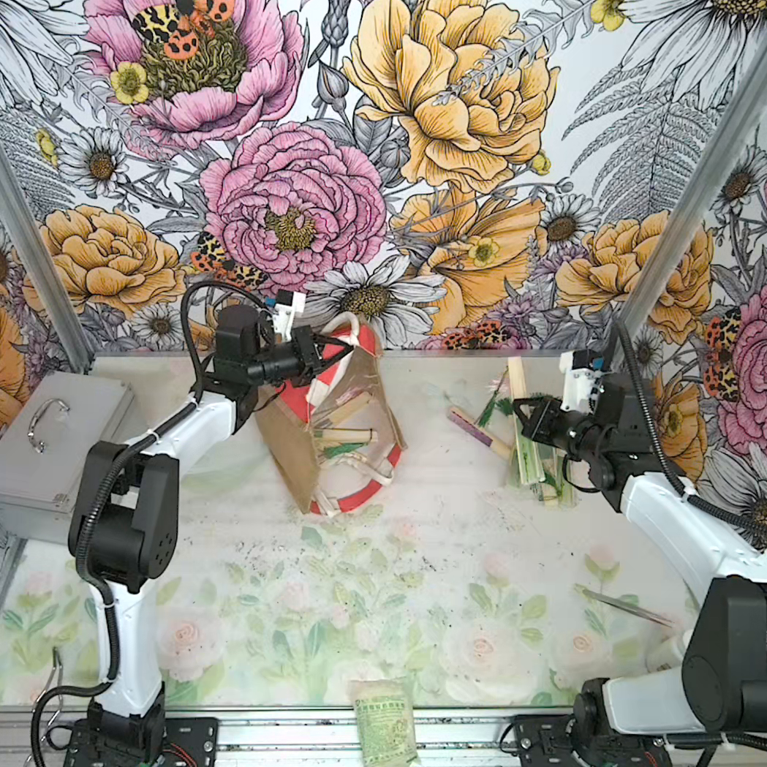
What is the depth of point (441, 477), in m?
1.045
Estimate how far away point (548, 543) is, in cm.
95.3
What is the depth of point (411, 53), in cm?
82.8
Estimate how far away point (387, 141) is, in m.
0.921
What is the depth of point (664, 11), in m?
0.788
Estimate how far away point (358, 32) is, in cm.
80.7
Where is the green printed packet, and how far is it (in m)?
(385, 707), 0.763 m
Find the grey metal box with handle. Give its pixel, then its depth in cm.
(28, 481), 85.9 cm
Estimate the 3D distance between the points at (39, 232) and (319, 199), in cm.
52.3
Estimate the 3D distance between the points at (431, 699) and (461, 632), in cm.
11.1
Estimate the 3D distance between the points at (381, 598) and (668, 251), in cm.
83.1
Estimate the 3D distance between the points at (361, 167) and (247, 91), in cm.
21.9
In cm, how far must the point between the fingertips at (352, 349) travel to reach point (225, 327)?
22.6
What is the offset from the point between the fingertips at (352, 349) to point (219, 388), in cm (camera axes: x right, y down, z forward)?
-18.6, 6.6, -13.2
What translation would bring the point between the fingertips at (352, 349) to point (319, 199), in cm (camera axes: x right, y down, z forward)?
-5.5, -28.1, 11.1
